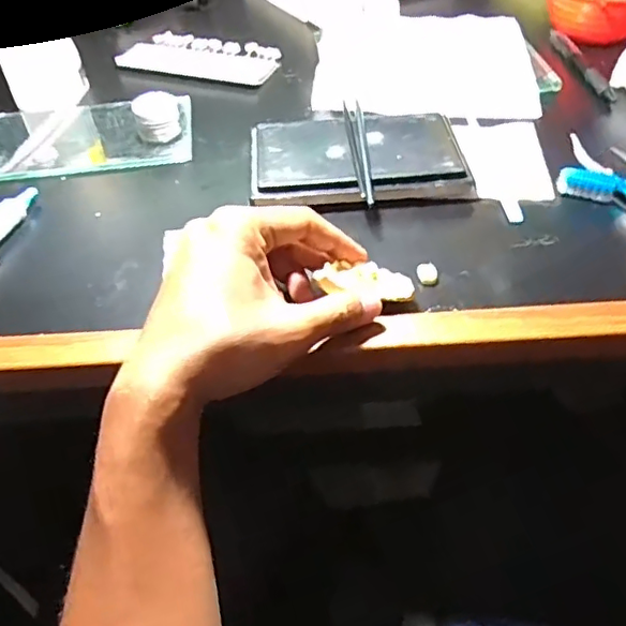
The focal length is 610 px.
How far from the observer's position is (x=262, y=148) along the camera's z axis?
44.7 centimetres

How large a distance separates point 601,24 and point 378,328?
16.40 inches

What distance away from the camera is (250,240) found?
0.989 feet

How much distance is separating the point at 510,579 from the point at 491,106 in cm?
40.8

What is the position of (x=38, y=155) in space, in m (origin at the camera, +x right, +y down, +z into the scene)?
(-0.213, -0.122, 0.475)

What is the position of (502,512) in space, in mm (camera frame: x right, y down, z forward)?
(174, 184, 563)

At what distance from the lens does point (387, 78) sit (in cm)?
54.0

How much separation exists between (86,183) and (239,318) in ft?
0.777

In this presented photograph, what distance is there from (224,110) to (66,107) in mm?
133

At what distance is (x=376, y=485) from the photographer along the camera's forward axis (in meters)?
0.569

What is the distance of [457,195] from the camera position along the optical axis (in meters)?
0.424

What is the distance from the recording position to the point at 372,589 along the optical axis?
53.8 centimetres

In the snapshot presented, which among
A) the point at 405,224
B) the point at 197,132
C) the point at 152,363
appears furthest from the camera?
the point at 197,132

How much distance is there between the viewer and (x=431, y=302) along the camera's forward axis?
36.1 centimetres

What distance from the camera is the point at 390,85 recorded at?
0.534 m

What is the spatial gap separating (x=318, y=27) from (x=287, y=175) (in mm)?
264

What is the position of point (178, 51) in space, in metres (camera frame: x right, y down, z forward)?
(-0.132, -0.256, 0.602)

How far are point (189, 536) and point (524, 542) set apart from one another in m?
0.383

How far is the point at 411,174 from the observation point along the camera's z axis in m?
0.419

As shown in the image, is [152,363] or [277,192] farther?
[277,192]

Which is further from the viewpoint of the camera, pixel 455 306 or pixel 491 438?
pixel 491 438

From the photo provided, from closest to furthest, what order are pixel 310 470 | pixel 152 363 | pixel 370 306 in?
pixel 152 363
pixel 370 306
pixel 310 470

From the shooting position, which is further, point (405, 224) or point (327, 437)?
point (327, 437)
